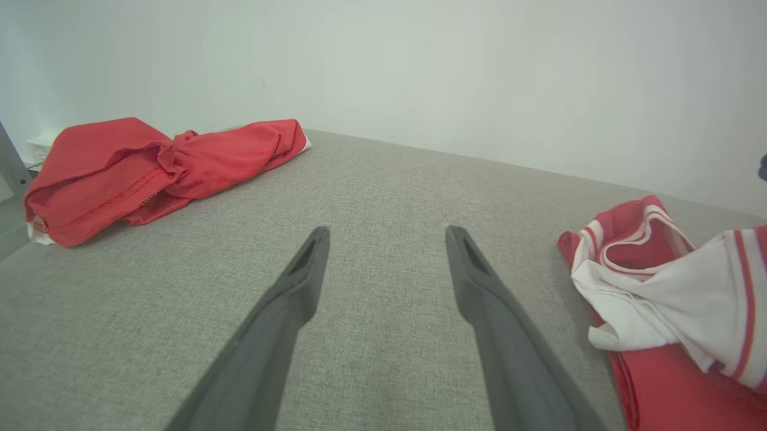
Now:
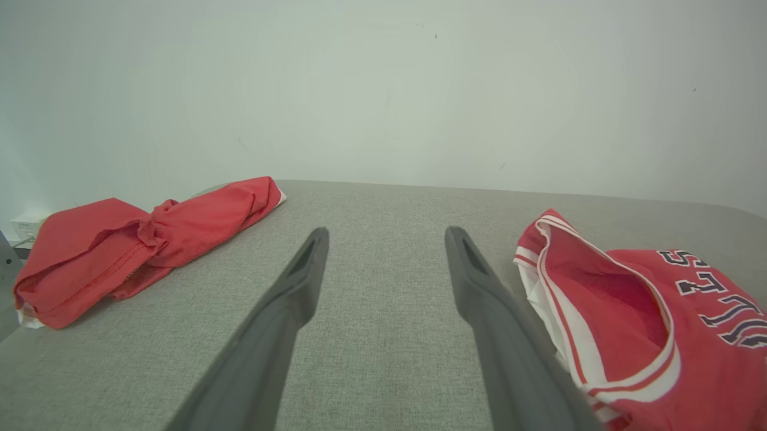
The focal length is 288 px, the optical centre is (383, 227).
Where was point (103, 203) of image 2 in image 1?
[123, 122]
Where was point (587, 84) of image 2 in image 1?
[644, 66]
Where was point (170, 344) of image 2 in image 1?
[185, 276]
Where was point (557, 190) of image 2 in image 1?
[588, 177]
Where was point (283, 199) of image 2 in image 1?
[308, 145]
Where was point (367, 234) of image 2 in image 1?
[396, 192]
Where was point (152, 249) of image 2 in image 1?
[172, 176]
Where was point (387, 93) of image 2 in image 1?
[427, 48]
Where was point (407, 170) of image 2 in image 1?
[435, 136]
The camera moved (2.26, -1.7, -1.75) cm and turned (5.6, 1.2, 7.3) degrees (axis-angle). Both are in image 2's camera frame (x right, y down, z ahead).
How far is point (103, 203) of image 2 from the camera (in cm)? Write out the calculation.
Same point in image 1: (123, 122)
Lens distortion: too large to triangulate
Depth by eye ≈ 26.6 cm
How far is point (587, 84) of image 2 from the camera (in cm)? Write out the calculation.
Same point in image 1: (644, 66)
Lens distortion: too large to triangulate
Depth by eye ≈ 57.0 cm
